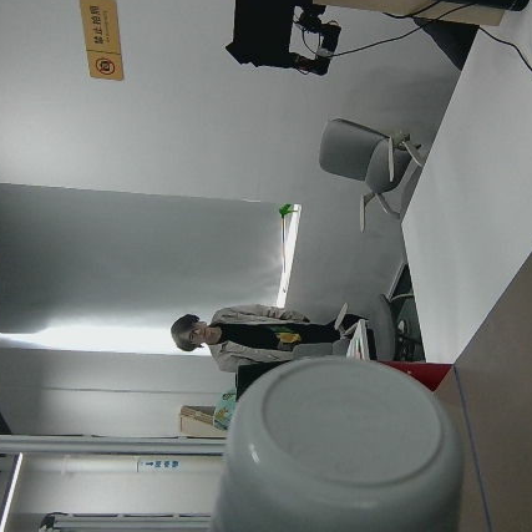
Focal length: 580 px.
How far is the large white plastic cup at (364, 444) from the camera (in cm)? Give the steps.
True size ≈ 5.7 cm
Endpoints: (227, 444), (460, 444)
Size in the image = 460 - 227 = 233 px
Depth = focal length * true size / size in the image = 580 * 5.7 / 233 = 14.2 cm
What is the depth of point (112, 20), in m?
2.516
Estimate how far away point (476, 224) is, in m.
1.242
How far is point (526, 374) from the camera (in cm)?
80.3
